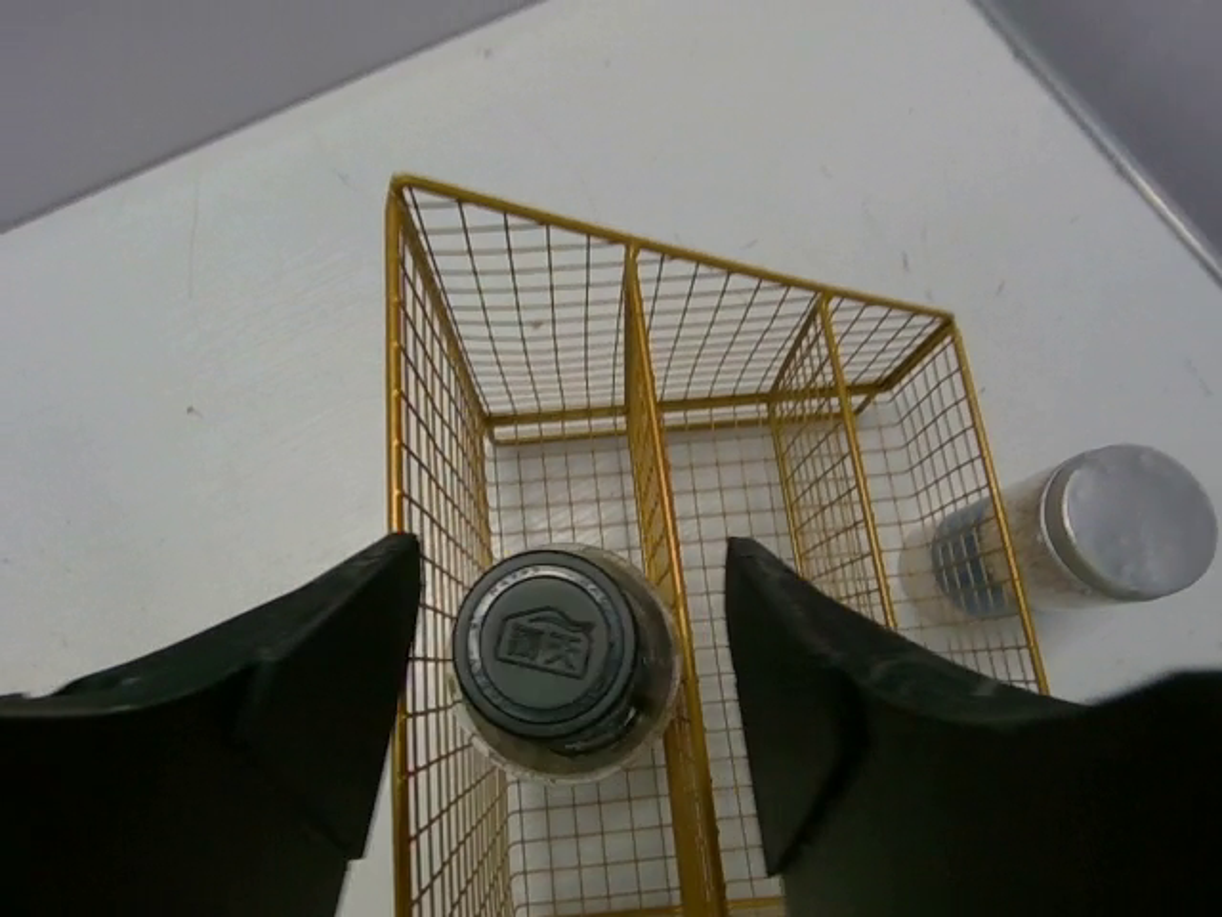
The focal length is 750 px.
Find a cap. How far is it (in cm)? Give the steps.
Position in the image: (545, 629)
Endpoints: (545, 551), (545, 738)
Size in pixels = 738 - 551 = 187 px
Real size: about 3.0 cm
Depth = focal length * real size / size in pixels = 750 * 3.0 / 187 = 12.0 cm
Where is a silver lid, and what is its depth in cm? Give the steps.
Position in the image: (1131, 524)
Endpoints: (1130, 446), (1130, 598)
Size in pixels = 598 - 446 = 152 px
Real size: about 5.7 cm
Depth = focal length * real size / size in pixels = 750 * 5.7 / 152 = 28.1 cm
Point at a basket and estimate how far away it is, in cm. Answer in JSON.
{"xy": [690, 447], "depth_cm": 43.3}
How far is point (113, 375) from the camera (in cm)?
43.9
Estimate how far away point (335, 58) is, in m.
0.478
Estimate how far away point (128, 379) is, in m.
0.438
